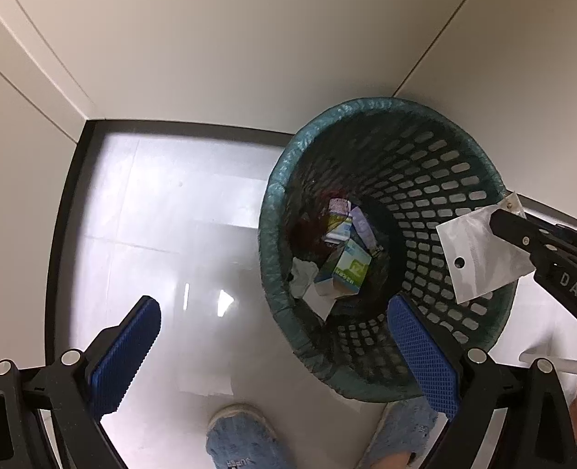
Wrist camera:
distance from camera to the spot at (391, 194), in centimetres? 40 cm or so.
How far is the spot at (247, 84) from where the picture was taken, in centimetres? About 27 cm.
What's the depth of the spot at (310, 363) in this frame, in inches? Its depth is about 8 in.
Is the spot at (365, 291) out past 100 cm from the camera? No
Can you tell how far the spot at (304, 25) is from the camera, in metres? Close to 0.18 m.
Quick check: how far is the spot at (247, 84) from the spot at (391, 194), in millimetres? 256 mm
